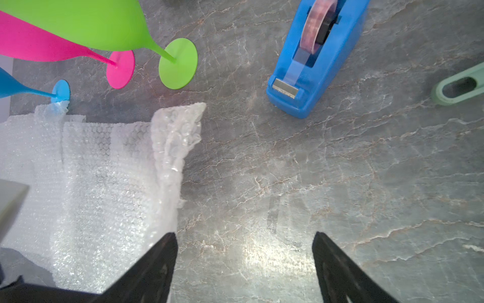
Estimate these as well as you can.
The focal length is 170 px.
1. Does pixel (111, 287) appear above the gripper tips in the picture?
No
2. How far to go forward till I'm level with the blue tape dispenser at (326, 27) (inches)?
4.4 in
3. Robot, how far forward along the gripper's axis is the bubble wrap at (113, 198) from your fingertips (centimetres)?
16.7 cm
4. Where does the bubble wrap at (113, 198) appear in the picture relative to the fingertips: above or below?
Above
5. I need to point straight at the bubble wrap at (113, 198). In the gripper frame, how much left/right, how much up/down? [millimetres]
233 mm to the left; 122 mm down
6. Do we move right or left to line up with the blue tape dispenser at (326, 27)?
Right
